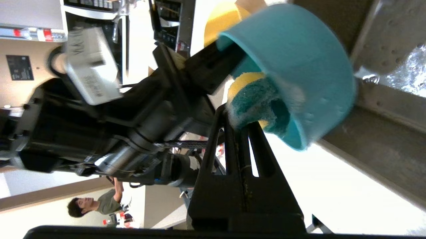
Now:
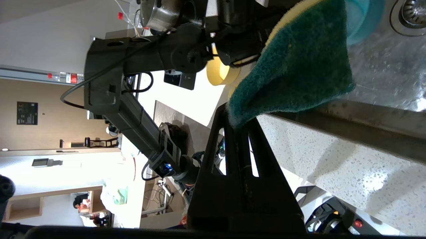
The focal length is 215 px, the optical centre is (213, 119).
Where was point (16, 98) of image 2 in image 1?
[4, 51]
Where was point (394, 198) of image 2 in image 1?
out of view
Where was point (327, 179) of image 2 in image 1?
out of view
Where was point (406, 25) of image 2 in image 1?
out of view
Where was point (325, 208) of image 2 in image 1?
hidden
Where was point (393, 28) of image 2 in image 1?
out of view
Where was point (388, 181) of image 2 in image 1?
out of view
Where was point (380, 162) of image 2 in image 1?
out of view
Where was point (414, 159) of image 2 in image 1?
out of view
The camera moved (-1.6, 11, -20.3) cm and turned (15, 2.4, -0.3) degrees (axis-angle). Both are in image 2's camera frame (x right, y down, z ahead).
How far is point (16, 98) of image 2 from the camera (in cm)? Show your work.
Match in image 1: (4, 51)
Lens distortion: small
Corrected for the turn = (4, 51) rotated by (-15, -2.4, 0.3) degrees = (-3, 107)
Disparity in x = -3 - 16 = -19 px
Pixels from centre = -3 - 213 = -216 px
Depth = (focal length · move right - pixels from centre · move ahead) / disparity = (215 · (-1.6) - (-216) · (-20.3)) / (-19) = (-344 - 4384.8) / (-19) = -4728.8 / (-19) = 248.9 cm
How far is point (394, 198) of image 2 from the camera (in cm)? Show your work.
Match in image 1: out of view, so can't triangulate
Depth ≈ 29.7 cm
